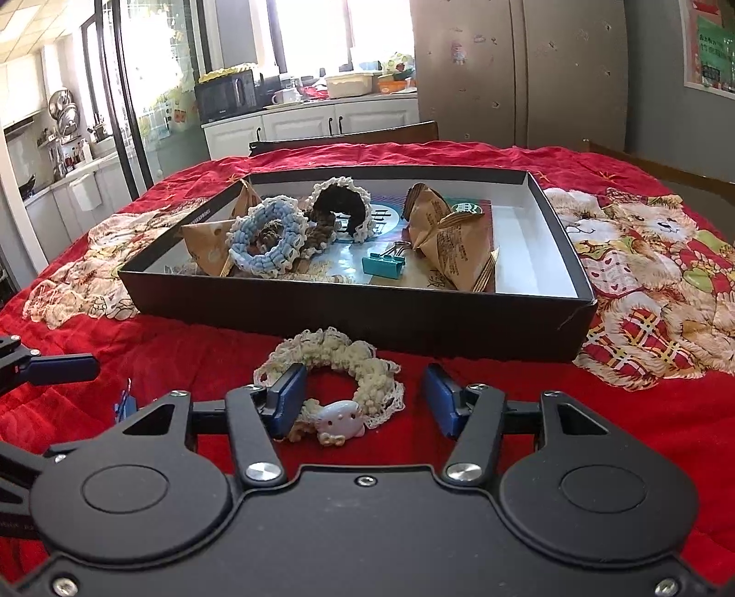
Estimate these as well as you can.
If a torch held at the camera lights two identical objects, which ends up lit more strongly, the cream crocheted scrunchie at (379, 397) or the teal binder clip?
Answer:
the cream crocheted scrunchie
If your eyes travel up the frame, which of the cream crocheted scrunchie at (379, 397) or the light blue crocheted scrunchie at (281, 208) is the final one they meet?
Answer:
the light blue crocheted scrunchie
